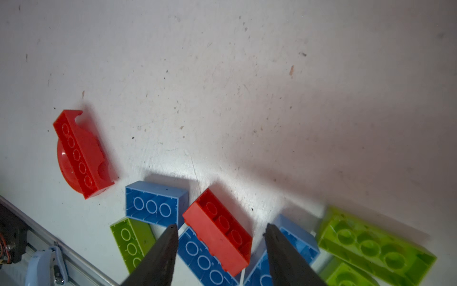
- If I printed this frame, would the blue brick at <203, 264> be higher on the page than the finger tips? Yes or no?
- no
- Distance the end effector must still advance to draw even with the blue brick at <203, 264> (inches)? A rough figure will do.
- 1 inch
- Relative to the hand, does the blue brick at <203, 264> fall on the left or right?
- left
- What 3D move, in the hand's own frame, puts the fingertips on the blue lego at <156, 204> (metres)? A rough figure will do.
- left: 0.06 metres, down: 0.04 metres and forward: 0.06 metres
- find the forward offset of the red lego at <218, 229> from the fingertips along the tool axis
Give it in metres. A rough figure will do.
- 0.03 metres
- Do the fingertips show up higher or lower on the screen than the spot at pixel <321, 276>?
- higher
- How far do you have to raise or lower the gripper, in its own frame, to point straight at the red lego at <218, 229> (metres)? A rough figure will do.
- down: 0.03 metres
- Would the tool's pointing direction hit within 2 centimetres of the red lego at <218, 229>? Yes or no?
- no
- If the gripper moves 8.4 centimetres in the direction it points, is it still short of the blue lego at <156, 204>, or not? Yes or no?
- no
